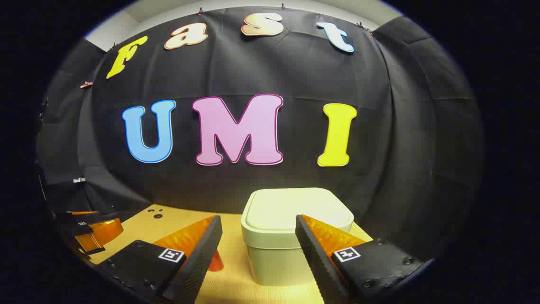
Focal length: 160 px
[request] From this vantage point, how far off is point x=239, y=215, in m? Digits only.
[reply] 0.715
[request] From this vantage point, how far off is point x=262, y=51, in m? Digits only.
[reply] 0.493
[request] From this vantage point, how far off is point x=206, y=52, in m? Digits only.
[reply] 0.465
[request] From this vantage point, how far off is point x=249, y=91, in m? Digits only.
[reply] 0.529
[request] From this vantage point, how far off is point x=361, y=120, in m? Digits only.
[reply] 0.580
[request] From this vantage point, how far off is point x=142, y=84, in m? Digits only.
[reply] 0.409
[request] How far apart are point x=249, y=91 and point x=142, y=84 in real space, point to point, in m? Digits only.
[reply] 0.484
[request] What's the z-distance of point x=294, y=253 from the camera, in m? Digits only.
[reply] 0.202
